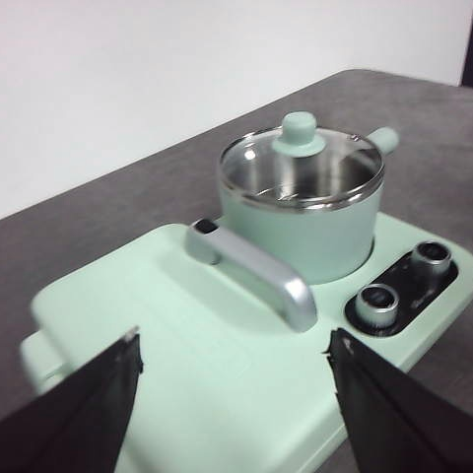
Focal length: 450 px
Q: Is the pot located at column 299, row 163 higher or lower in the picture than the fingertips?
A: higher
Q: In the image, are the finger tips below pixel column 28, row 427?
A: no
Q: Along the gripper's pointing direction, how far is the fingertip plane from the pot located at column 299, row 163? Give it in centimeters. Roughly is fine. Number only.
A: 31
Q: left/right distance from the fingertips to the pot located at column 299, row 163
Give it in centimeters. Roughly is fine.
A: right 6
